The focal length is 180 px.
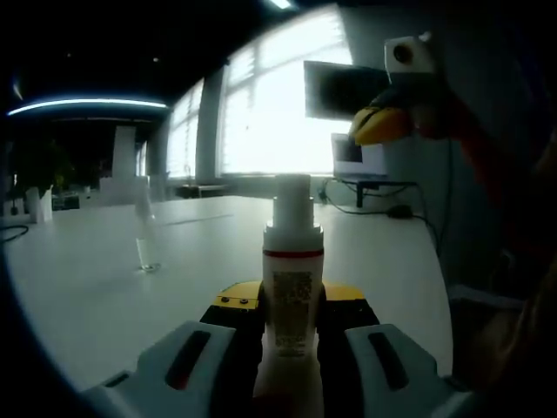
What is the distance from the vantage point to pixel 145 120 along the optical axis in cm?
331.3

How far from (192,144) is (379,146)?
2.813 m

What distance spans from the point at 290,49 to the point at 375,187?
1774 millimetres

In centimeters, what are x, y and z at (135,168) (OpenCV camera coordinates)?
(-390.9, -91.1, 361.0)

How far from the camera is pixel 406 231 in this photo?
37.6 cm

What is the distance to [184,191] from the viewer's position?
2.040 metres

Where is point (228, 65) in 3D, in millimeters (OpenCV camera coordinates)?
(-843, -2074, 2123)

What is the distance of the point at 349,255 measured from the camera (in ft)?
0.866

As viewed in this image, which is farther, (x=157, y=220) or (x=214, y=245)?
(x=157, y=220)

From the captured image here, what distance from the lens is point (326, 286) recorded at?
0.090 m

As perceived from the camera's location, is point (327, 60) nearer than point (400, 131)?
No

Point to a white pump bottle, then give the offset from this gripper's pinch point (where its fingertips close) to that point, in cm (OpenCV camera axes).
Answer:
(291, 296), offset (0.6, -0.6, -4.5)

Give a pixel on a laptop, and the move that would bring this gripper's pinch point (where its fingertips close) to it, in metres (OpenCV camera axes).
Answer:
(356, 161), offset (0.388, -0.274, 0.794)

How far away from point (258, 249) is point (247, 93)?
2.135 m

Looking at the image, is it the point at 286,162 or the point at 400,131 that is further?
the point at 286,162

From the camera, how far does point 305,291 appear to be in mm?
79

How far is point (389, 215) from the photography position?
1.847 ft

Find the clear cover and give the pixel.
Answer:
[144,248]

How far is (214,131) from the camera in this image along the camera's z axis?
2267 millimetres

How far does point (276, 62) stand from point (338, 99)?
4.312 ft
